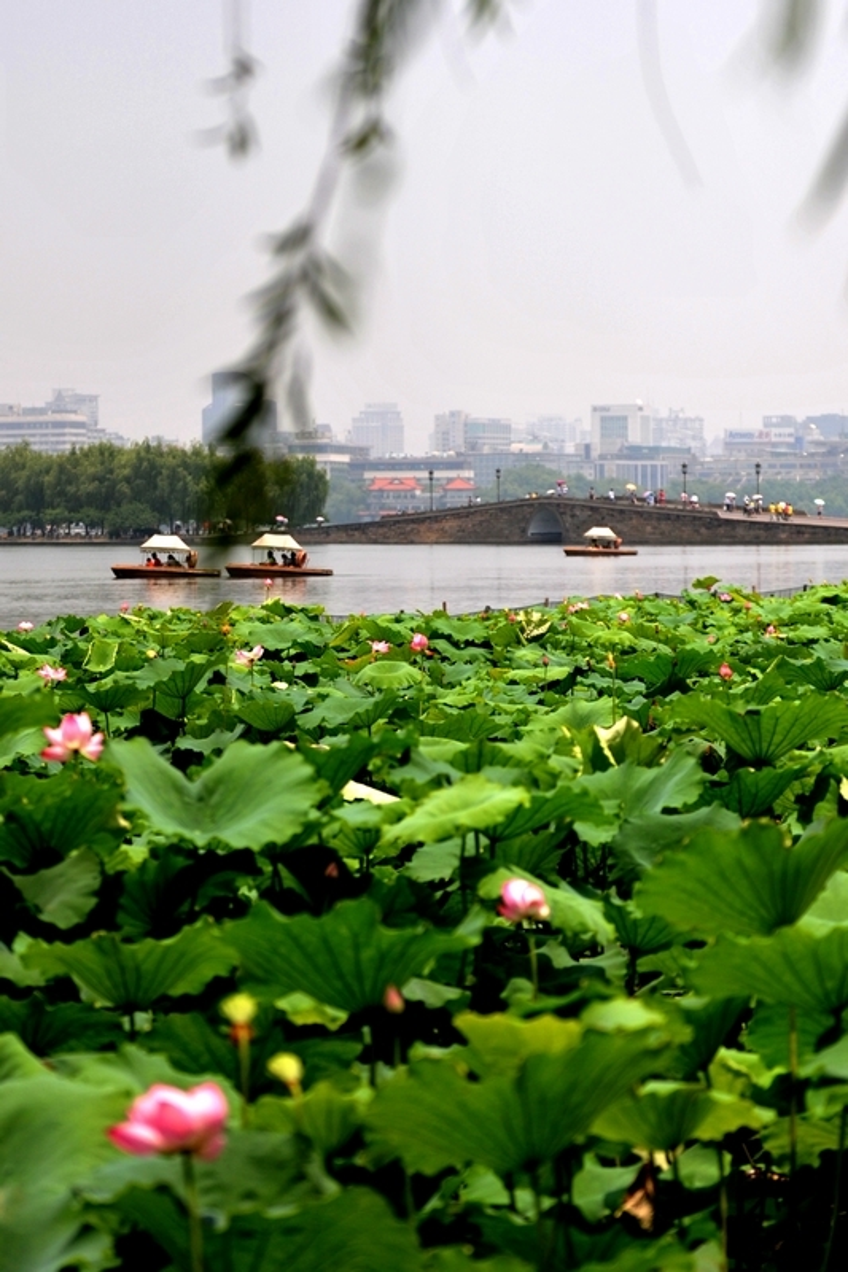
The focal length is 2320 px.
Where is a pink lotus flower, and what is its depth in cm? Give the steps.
Position in the image: (174, 1121)
Edge pixels: (107, 1132), (228, 1113)
Span in pixels = sqrt((228 - 107)^2 + (1132 - 1113)^2) = 122 px
Real span ≈ 17.2 cm
Distance = focal length * real span / span in pixels = 2320 * 17.2 / 122 = 327.1 cm
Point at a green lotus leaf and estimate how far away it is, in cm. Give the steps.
Position in the image: (508, 1104)
Edge pixels: (374, 1139), (654, 1066)
Span in pixels = sqrt((654 - 374)^2 + (1139 - 1066)^2) = 289 px
Real span ≈ 47.0 cm
Distance = focal length * real span / span in pixels = 2320 * 47.0 / 289 = 377.3 cm
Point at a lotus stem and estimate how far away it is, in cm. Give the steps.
Position in the image: (793, 1093)
Edge pixels: (793, 1005), (793, 1190)
Span in pixels = 1190 - 1005 = 185 px
Real span ≈ 33.6 cm
Distance = focal length * real span / span in pixels = 2320 * 33.6 / 185 = 421.4 cm
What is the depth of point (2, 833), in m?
5.241
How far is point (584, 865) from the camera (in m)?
6.165
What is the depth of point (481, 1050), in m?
3.868
